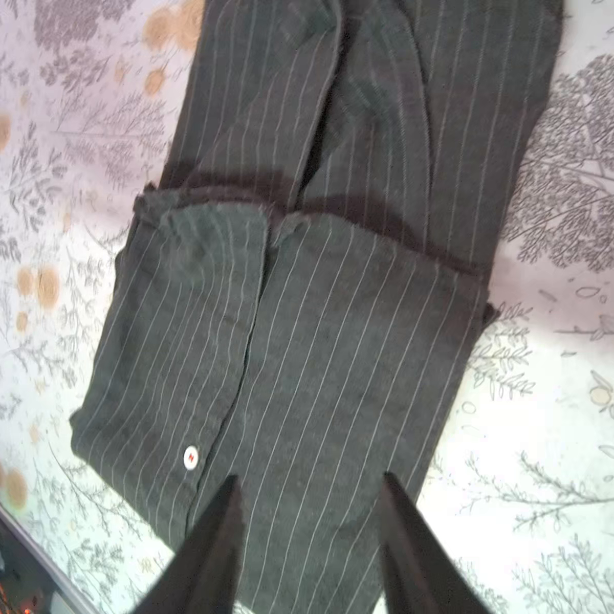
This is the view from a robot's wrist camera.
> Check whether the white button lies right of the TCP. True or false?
False
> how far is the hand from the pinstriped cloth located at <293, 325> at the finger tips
0.102 meters in a straight line.
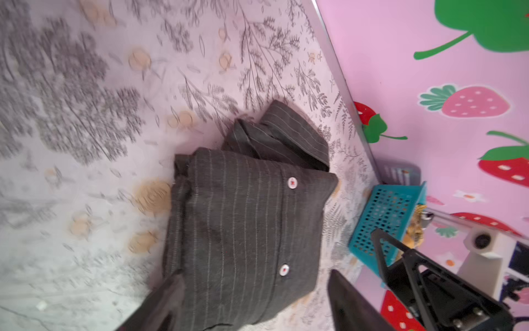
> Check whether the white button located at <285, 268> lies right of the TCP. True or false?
True
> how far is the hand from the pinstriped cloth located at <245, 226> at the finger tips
0.074 meters in a straight line.
